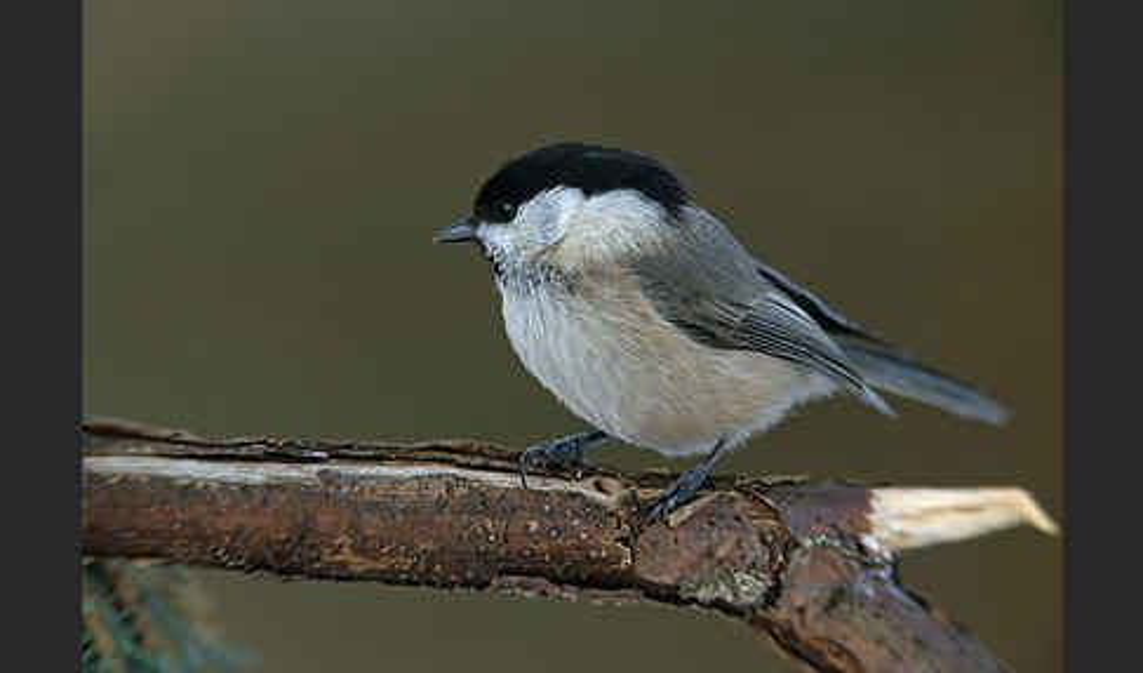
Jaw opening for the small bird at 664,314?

Around 5.2 cm across.

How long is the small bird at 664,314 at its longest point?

10.8 cm or so.

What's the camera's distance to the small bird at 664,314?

Looks like 27.3 cm.

